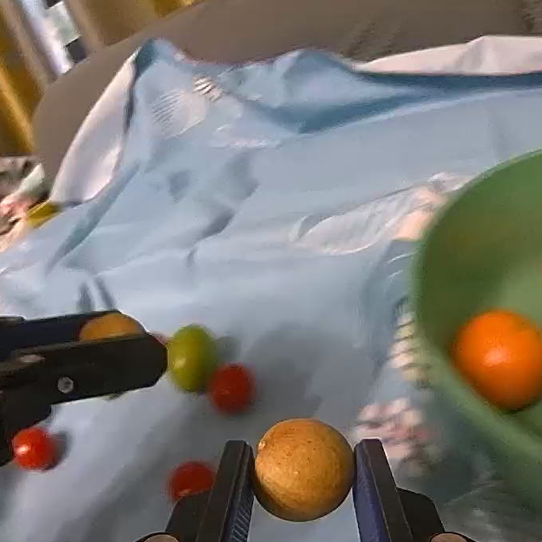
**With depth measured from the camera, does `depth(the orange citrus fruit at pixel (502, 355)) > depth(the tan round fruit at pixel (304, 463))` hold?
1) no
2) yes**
2

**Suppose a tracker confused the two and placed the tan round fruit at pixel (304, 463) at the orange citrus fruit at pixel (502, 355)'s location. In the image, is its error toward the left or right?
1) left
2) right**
2

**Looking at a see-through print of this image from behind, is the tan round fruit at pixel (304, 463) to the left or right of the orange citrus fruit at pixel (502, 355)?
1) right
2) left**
1

